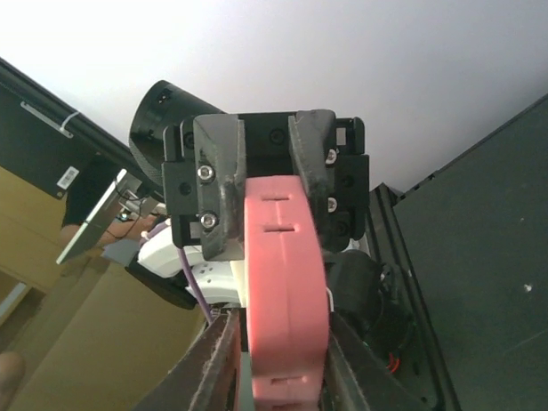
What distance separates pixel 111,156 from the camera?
66.9 cm.
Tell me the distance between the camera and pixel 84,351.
237.7 cm.
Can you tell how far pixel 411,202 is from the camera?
58.1 cm.
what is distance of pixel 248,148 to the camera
16.5 cm.
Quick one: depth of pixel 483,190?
47.8 cm.
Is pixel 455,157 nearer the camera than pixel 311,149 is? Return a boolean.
False
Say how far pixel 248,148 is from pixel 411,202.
48.1 cm.
